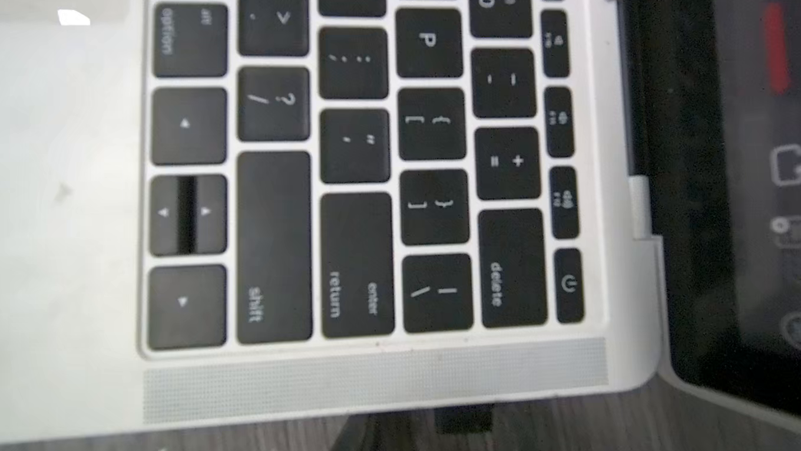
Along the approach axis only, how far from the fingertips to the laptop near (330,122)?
2.5 cm

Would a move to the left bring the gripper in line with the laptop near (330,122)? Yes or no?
yes

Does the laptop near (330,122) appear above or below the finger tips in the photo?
above

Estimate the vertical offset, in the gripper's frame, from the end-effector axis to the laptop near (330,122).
up: 6.2 cm

